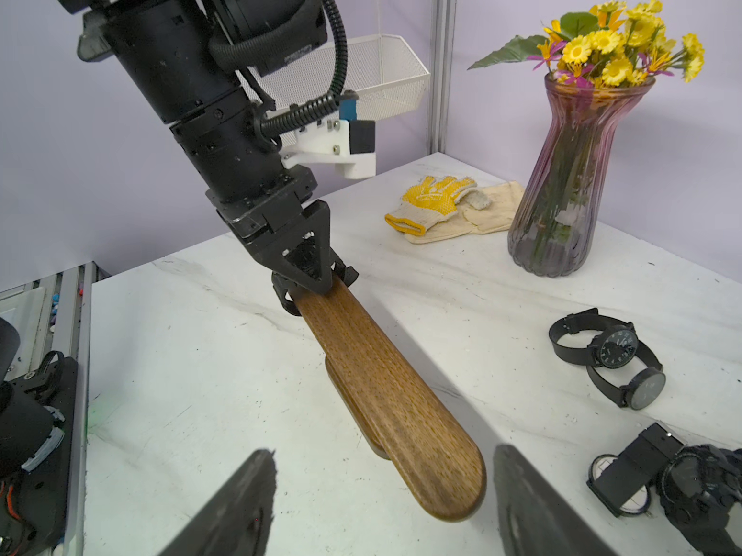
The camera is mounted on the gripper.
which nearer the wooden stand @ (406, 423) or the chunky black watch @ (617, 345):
wooden stand
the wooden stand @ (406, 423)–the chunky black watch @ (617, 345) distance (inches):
9.0
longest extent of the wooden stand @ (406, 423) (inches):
8.3
